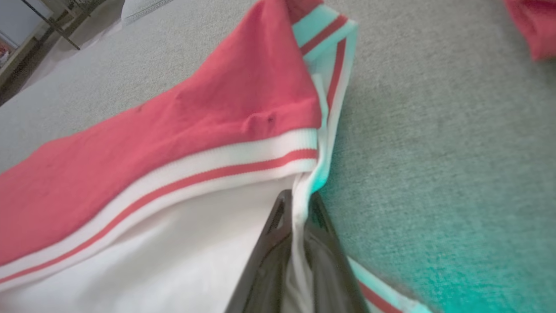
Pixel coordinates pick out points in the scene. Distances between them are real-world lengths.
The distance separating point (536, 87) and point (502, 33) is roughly 3.1 cm.
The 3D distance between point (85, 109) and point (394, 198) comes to 24.5 cm.
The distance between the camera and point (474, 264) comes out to 7.1 cm.
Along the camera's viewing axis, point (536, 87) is 8.5 cm out.
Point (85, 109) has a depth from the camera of 21.4 cm.
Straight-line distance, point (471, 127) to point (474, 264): 4.8 cm.
